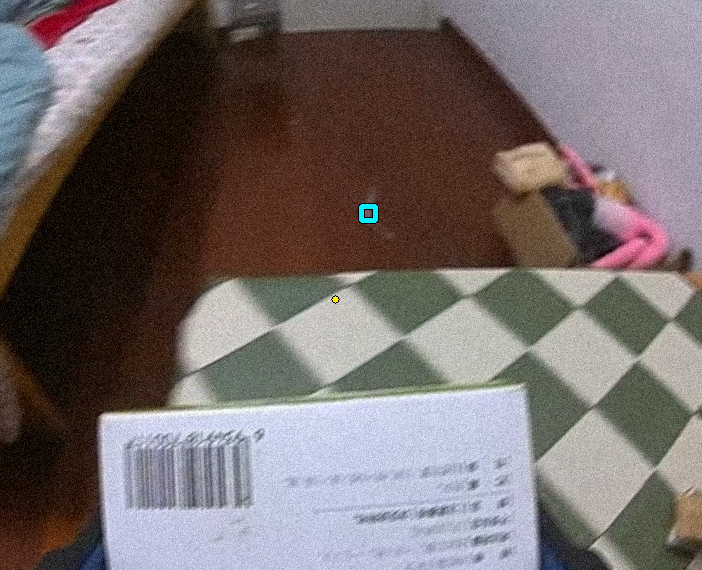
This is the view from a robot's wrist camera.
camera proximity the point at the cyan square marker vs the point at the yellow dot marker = point at the yellow dot marker
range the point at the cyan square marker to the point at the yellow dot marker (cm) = 80.5
